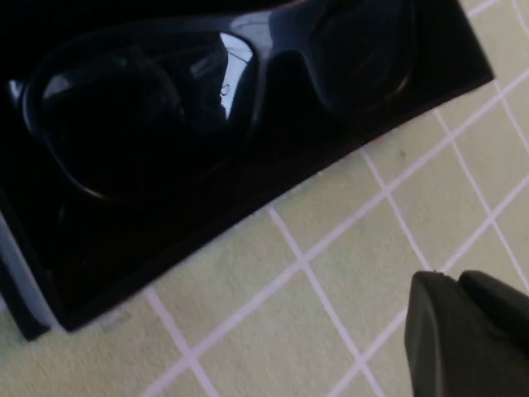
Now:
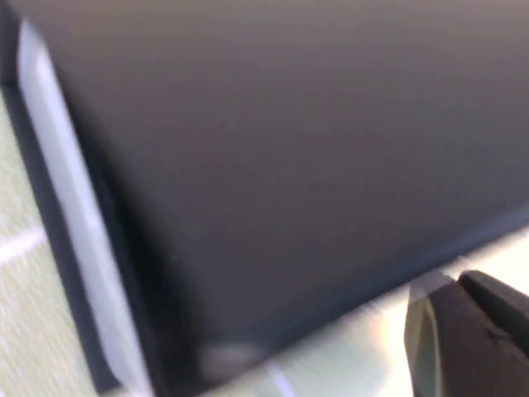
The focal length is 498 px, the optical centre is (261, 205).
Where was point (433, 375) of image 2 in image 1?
on the gripper
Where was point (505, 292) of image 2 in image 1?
on the gripper
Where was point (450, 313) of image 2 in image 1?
on the gripper
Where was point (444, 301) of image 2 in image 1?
on the gripper
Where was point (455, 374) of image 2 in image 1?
on the gripper
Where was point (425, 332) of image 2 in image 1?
on the gripper
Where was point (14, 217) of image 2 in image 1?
out of view
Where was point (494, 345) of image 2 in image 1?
on the gripper
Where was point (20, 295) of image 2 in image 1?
out of view
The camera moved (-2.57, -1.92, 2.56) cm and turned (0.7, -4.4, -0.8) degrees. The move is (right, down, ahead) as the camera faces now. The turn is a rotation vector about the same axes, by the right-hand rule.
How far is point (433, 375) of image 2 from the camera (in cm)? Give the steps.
Same point in image 1: it moves with the camera, so can't triangulate
Estimated depth ≈ 10.0 cm
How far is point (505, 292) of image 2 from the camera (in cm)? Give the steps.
Same point in image 1: it moves with the camera, so can't triangulate
Estimated depth ≈ 9.8 cm
